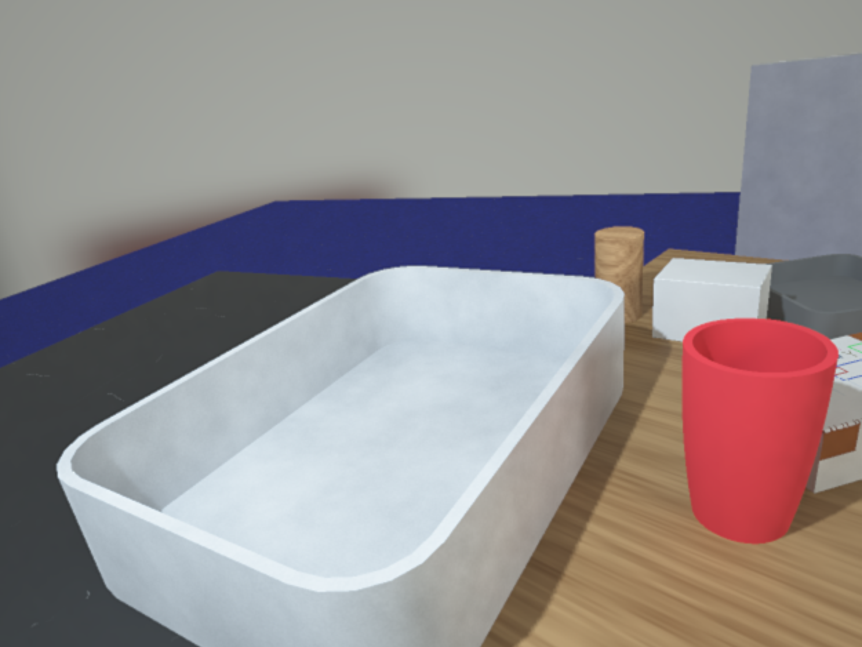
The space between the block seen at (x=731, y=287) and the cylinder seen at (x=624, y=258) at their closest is 16 mm.
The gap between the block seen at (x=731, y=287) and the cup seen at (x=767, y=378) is 126 mm.
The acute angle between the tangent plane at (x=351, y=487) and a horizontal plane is 0 deg.
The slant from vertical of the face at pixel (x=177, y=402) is 0 deg.
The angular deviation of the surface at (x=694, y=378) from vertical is 1 deg.
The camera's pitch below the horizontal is 23 deg.
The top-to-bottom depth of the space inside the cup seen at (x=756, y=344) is 71 mm.
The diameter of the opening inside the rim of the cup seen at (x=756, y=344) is 41 mm.
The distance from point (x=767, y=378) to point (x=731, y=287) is 178 mm.
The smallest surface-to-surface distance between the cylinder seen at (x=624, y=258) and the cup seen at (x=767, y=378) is 168 mm.
